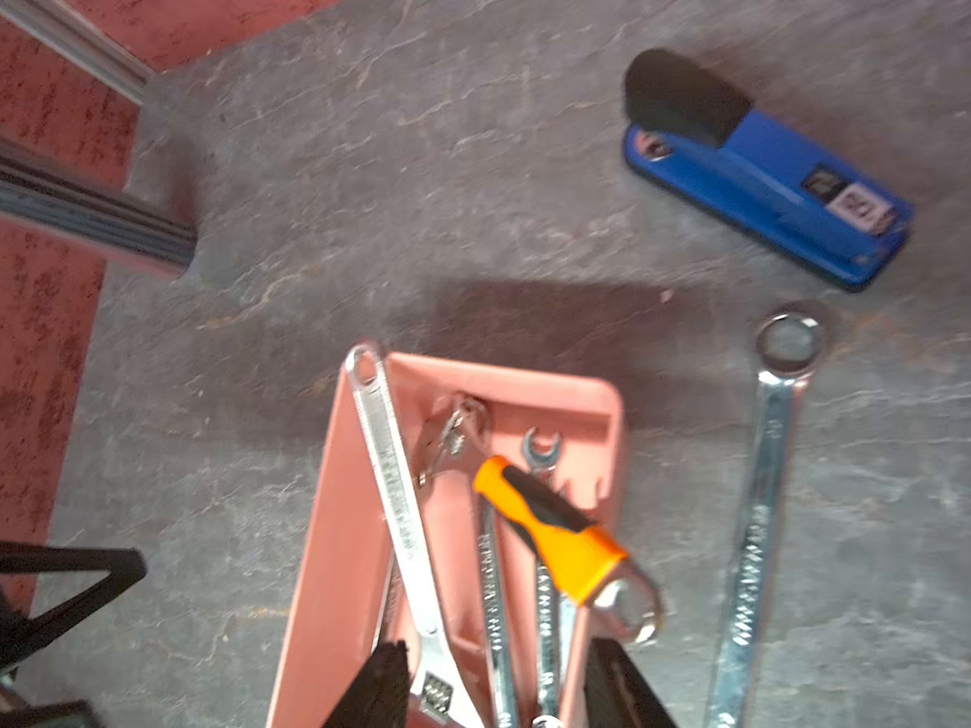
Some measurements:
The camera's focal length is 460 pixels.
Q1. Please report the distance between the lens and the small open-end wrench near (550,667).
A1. 26.3 cm

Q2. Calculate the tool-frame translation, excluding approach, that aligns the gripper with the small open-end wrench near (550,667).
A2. right 3.3 cm, then down 15.4 cm

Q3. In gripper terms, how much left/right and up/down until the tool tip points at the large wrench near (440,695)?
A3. left 3.0 cm, then down 17.3 cm

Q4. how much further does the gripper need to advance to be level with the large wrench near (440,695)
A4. 10.8 cm

